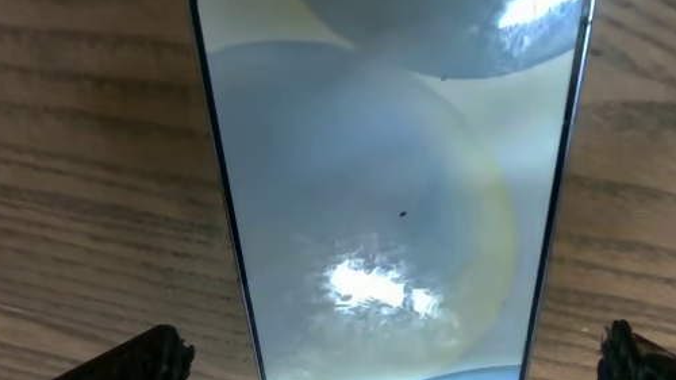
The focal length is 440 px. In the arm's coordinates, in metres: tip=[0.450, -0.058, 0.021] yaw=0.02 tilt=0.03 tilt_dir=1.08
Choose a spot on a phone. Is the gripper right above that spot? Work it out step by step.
Phone: pixel (392, 61)
Spot straight below the gripper: (394, 302)
Error right in the picture ≈ -0.001 m
Error up in the picture ≈ 0.058 m
Picture right, in the arm's axes = (cos(yaw), sin(yaw)) = (cos(0.02), sin(0.02)) = (1.000, 0.020)
Picture up, in the arm's axes = (-sin(yaw), cos(yaw)) = (-0.020, 1.000)
Move = error right · picture right + error up · picture up = -0.001 · (1.000, 0.020) + 0.058 · (-0.020, 1.000) = (-0.002, 0.058) m
New position = tip + move = (0.450, -0.058) + (-0.002, 0.058) = (0.448, 0.000) m
Length of the move = √((-0.002)² + 0.058²) = 0.058 m
Lined up (within 0.02 m)? 0.058 ≥ 0.02, so no
